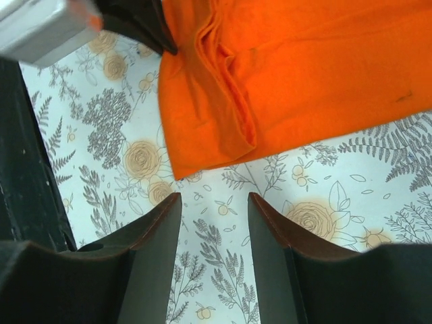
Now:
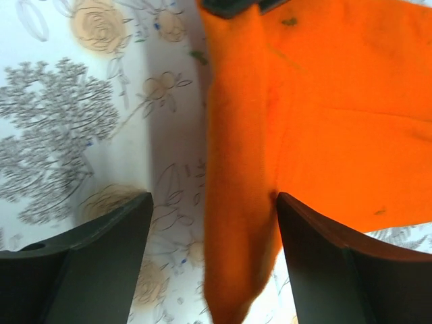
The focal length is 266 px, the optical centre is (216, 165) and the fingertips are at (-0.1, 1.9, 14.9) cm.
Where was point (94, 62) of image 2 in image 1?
[115, 85]
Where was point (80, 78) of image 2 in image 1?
[112, 95]
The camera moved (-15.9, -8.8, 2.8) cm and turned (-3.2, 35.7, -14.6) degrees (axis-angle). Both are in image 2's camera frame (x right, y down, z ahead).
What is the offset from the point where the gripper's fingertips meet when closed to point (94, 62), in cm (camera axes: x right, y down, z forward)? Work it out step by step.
Match in image 1: (115, 85)
Lens distortion: small
With the camera's turn undone = (115, 85) rotated by (3.2, -35.7, 14.6) degrees = (-136, -59)
Shift in x = -136 - 94 = -230 px
Pixels from centre = -136 - 216 = -352 px
Depth = (focal length * move right - pixels from centre * move ahead) / shift = (266 * (-15.9) - (-352) * 2.8) / (-230) = (-4229.4 - (-985.6)) / (-230) = -3243.8 / (-230) = 14.1 cm
Right of the camera = (x - centre x) * depth / focal length = (94 - 216) * 14.1 / 266 = -6.5 cm
Down from the camera = (y - centre y) * depth / focal length = (62 - 165) * 14.1 / 266 = -5.5 cm
From the fingertips = (right, down, depth) - fingertips = (-6.5, -5.5, 14.1) - (-0.1, 1.9, 14.9) = (-6.4, -7.4, -0.8) cm
Would closing now pinch that exact spot? no
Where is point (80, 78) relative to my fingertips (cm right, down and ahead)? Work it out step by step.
Match in image 1: (112, 95)
Lens distortion: small
With the camera's turn undone = (112, 95) rotated by (3.2, -35.7, 14.6) degrees = (-149, -46)
Shift in x = -149 - 80 = -229 px
Pixels from centre = -149 - 216 = -365 px
Depth = (focal length * move right - pixels from centre * move ahead) / shift = (266 * (-15.9) - (-365) * 2.8) / (-229) = (-4229.4 - (-1022)) / (-229) = -3207.4 / (-229) = 14.0 cm
Right of the camera = (x - centre x) * depth / focal length = (80 - 216) * 14.0 / 266 = -7.2 cm
Down from the camera = (y - centre y) * depth / focal length = (78 - 165) * 14.0 / 266 = -4.6 cm
From the fingertips = (right, down, depth) - fingertips = (-7.2, -4.6, 14.0) - (-0.1, 1.9, 14.9) = (-7.1, -6.5, -0.9) cm
Would closing now pinch that exact spot? no
